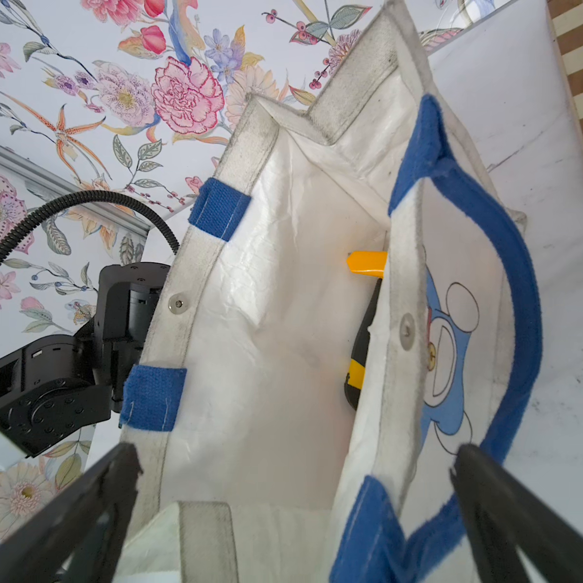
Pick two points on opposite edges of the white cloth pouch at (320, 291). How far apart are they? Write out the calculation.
True span: about 26.4 cm
Edge pixels: (164, 288), (538, 297)
Span in pixels = sqrt((538 - 164)^2 + (297 - 288)^2) = 374 px
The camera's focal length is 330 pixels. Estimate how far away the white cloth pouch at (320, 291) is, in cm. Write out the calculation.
Depth = focal length * true span / span in pixels = 330 * 26.4 / 374 = 23.3 cm
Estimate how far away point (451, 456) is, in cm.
25.8
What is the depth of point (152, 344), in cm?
23.4
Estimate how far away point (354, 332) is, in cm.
35.6
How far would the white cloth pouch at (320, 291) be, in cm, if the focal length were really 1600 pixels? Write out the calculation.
Depth = focal length * true span / span in pixels = 1600 * 26.4 / 374 = 112.9 cm
